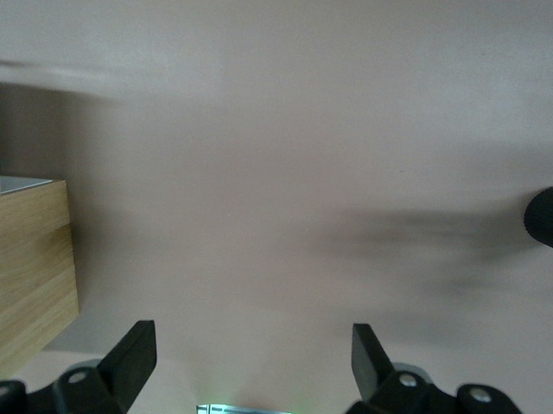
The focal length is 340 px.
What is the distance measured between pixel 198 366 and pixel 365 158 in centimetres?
49.4

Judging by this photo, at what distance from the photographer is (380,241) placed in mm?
554

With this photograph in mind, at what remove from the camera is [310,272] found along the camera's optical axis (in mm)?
574

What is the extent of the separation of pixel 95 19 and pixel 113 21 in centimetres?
2.7

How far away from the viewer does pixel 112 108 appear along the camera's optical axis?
1.707 feet

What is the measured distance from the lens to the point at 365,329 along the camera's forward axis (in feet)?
0.476

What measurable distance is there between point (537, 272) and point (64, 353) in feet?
2.861

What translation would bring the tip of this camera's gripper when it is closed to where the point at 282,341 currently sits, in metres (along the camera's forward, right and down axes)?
(0.449, 0.019, 0.186)

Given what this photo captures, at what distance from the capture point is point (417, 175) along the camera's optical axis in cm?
52.4

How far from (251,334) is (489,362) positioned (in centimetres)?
43.5

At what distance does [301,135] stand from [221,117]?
12.7 cm

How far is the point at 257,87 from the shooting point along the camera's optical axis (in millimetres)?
503

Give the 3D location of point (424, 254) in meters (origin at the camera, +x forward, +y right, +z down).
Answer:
(0.556, 0.243, 0.078)

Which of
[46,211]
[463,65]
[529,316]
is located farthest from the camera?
[529,316]

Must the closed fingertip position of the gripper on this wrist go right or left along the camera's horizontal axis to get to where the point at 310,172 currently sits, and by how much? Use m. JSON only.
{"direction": "right", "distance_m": 0.061}

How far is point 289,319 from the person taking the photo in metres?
0.600

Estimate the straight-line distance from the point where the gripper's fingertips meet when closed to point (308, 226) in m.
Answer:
0.396

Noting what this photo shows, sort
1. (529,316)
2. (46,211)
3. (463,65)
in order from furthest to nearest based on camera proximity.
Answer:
(529,316) → (46,211) → (463,65)

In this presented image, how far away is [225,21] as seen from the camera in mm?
482

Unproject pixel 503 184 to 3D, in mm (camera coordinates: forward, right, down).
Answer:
(521, 353, -38)

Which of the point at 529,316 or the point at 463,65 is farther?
the point at 529,316

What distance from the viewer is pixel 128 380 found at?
12.1cm

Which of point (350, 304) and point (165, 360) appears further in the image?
point (165, 360)

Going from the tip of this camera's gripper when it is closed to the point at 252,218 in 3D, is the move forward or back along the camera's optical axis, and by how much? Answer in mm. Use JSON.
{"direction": "forward", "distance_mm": 392}

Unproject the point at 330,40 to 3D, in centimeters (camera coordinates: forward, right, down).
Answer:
(48.1, 7.5, -24.3)

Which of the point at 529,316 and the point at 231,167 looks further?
the point at 529,316

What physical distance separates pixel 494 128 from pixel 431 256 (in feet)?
0.727
